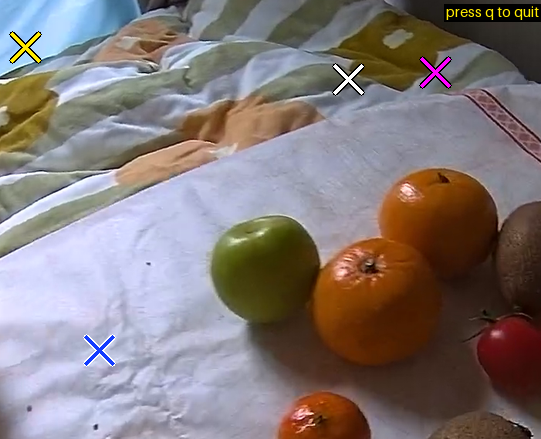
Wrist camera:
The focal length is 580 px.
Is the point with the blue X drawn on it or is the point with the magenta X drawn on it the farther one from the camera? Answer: point with the magenta X drawn on it
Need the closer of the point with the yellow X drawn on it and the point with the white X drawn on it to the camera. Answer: point with the white X drawn on it
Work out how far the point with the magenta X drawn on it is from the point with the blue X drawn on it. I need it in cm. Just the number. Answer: 66.2
